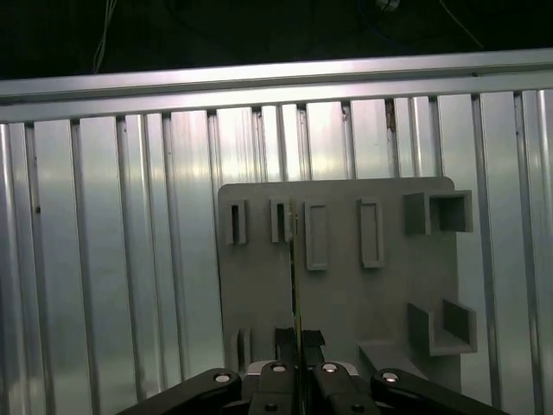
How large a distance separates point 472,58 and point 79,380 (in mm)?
453

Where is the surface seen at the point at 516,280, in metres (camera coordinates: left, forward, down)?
(-0.220, 0.309, 0.062)

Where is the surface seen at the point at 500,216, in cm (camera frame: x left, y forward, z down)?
(-20.6, 30.9, 0.4)

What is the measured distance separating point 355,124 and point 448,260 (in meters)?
0.145

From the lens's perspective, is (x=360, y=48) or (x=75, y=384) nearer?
(x=75, y=384)

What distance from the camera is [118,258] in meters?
0.298

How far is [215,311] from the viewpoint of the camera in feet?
0.983

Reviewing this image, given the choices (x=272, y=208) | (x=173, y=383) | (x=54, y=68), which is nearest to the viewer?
(x=272, y=208)

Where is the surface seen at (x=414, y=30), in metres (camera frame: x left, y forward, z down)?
(-0.461, 1.122, -0.602)

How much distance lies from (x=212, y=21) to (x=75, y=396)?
44.25 inches

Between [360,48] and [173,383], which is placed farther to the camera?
[360,48]

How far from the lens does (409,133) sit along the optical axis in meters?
0.307

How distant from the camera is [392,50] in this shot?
1.116m

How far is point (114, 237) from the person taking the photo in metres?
0.298

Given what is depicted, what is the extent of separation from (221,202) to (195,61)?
96.1cm

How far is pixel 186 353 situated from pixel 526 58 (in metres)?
0.404

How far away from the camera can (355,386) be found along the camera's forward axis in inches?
4.05

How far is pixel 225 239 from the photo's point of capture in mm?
275

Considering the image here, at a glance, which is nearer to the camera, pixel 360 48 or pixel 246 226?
pixel 246 226

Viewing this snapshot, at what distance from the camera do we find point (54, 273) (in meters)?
0.296

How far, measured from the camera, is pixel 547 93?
310 millimetres

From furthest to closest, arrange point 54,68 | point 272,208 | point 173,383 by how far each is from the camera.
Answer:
point 54,68
point 173,383
point 272,208

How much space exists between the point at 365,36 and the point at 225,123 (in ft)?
3.314
